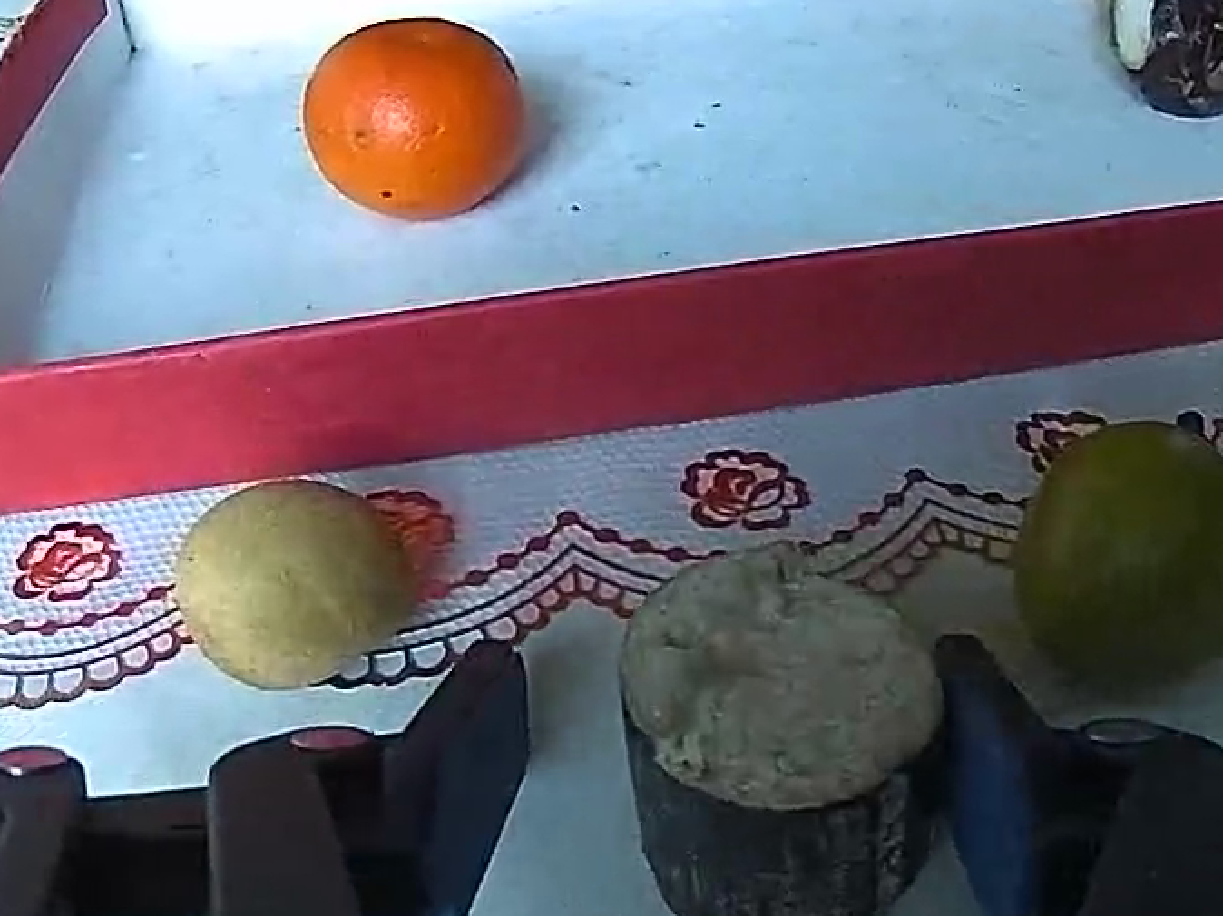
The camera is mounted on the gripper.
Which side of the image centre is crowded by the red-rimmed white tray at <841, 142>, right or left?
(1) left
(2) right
(2) right
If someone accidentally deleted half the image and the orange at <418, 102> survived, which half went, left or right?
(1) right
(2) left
(1) right
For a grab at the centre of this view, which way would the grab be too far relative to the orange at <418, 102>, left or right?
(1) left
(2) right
(2) right
